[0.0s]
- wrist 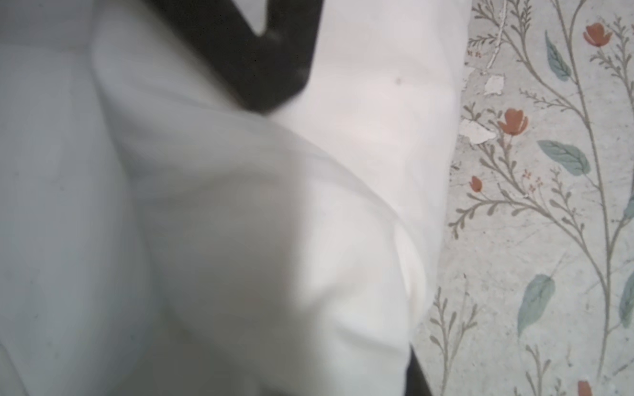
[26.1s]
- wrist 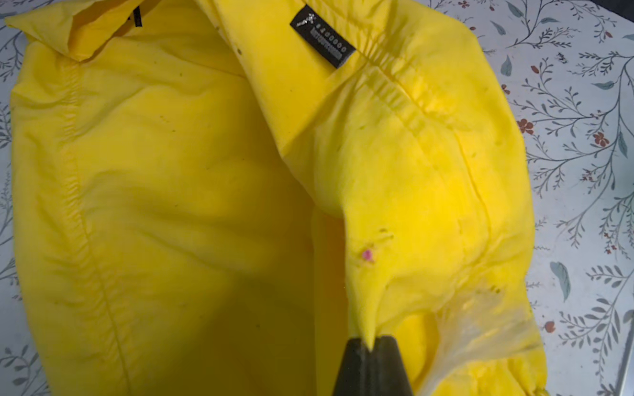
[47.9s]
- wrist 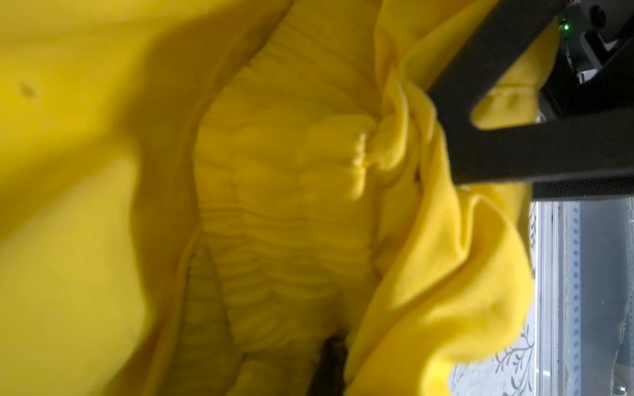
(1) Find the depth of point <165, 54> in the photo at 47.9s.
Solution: 68 mm
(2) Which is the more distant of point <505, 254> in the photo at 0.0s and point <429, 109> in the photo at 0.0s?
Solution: point <505, 254> in the photo at 0.0s
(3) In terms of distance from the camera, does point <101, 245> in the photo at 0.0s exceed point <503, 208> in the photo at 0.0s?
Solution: yep
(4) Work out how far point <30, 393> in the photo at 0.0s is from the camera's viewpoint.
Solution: 164 mm
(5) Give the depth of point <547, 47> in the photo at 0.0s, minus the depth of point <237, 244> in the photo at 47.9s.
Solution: 45 mm
